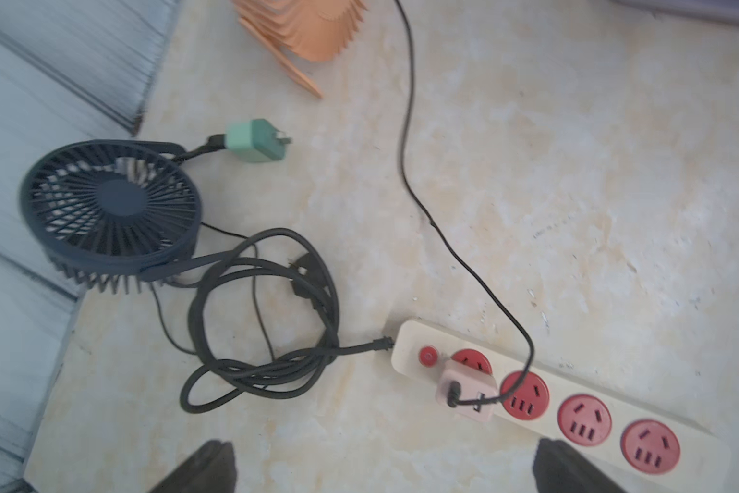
The axial distance from the jaws to the dark blue desk fan @ (110, 206) is 211mm.
The cream power strip @ (550, 400) is located 209mm from the end effector's fingertips.
The in-plane displacement between the gripper axis and the dark blue desk fan @ (110, 206) amounts to 230mm to the left and 3mm up.
In the gripper's forward direction, the gap from the tips to the pink adapter @ (468, 393) measures 102mm.
